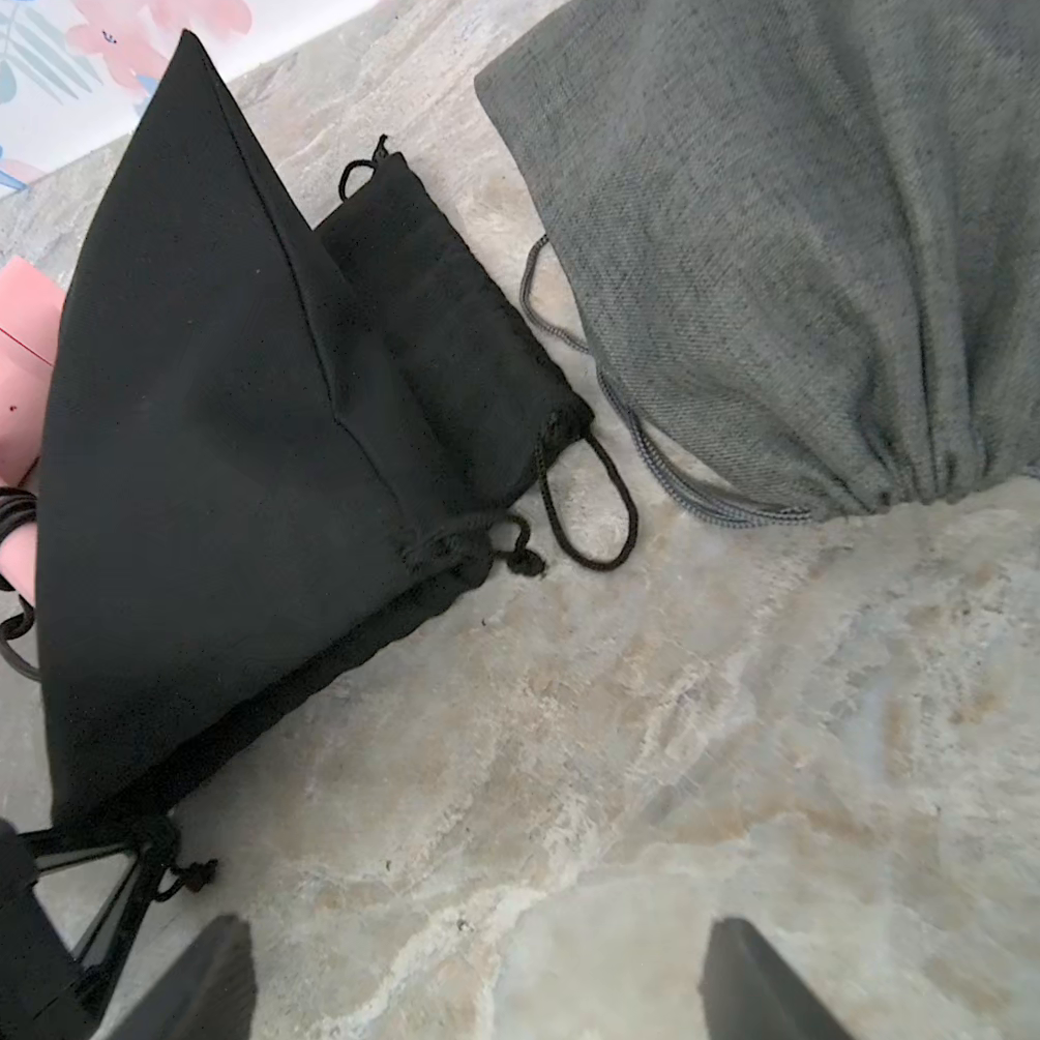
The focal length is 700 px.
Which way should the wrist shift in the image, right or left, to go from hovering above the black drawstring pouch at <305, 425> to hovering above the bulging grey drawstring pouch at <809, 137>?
right
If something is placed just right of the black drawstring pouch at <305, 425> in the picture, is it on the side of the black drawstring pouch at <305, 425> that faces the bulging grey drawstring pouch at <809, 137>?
yes
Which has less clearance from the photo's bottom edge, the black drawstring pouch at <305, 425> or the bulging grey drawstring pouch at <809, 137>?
the black drawstring pouch
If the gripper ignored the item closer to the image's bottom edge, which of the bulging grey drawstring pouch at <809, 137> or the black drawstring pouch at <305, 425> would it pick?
the bulging grey drawstring pouch
